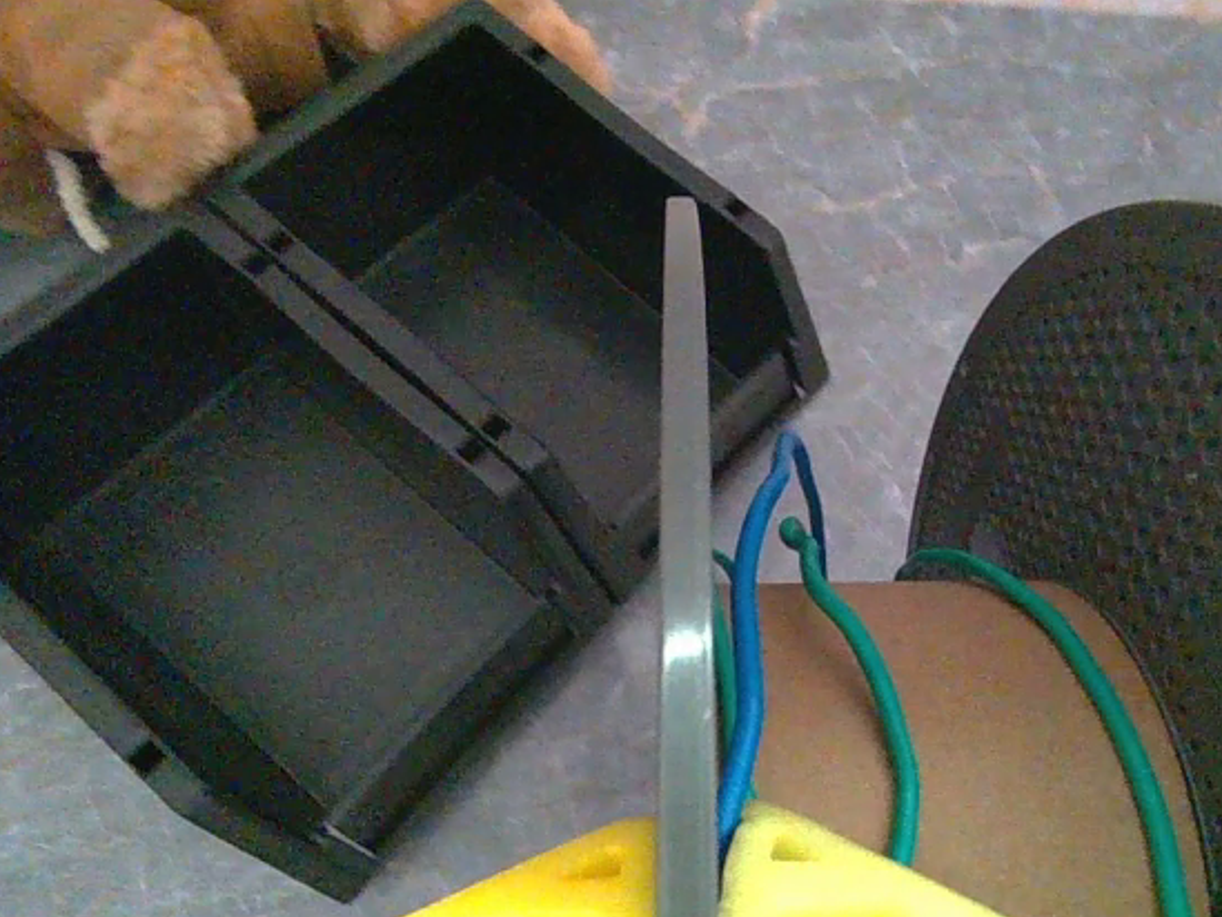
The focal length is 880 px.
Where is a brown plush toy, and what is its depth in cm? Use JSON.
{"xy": [150, 85], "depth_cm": 25.3}
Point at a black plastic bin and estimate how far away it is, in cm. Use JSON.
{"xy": [283, 577], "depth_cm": 30.7}
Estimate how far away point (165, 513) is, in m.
0.31
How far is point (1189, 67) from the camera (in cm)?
45.7
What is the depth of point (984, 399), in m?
0.18
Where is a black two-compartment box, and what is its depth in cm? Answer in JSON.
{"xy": [328, 441], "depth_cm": 32.4}
